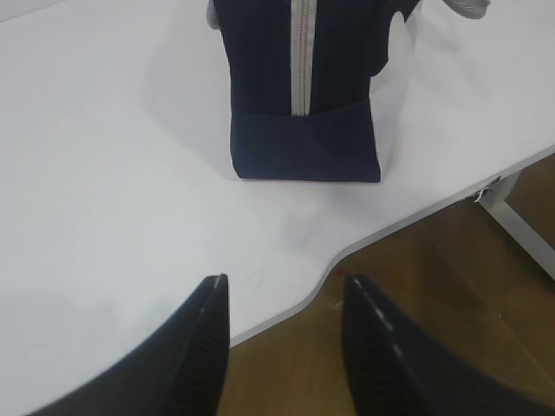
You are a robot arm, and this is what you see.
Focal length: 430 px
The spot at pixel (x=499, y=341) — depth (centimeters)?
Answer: approximately 102.3 centimeters
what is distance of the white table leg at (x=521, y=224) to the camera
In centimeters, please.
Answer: approximately 117.3 centimeters
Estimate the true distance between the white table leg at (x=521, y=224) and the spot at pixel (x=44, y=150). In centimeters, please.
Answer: approximately 117.4 centimeters
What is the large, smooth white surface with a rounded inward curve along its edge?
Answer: It is a tabletop.
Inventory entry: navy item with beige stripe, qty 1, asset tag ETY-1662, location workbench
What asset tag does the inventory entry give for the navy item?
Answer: ETY-1662
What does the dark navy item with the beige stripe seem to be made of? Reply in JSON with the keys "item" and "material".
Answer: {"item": "dark navy item with beige stripe", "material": "fabric"}
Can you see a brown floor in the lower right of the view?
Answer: Yes, you can.
